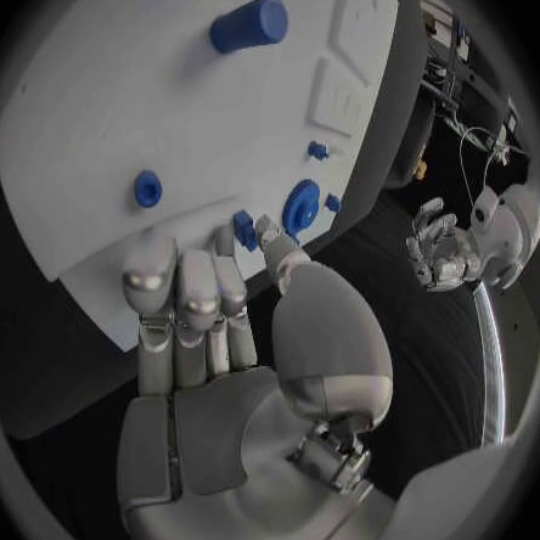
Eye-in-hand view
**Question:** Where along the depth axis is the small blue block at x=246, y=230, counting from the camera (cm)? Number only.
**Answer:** 13.4

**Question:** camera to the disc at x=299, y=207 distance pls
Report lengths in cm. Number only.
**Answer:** 19.0

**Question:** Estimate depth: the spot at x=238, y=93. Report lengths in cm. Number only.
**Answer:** 7.4

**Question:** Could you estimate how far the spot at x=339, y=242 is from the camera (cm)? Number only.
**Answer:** 106.1

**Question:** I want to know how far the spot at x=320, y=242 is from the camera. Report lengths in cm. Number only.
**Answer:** 36.7

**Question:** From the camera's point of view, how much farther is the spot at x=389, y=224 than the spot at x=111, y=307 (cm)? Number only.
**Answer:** 129.0

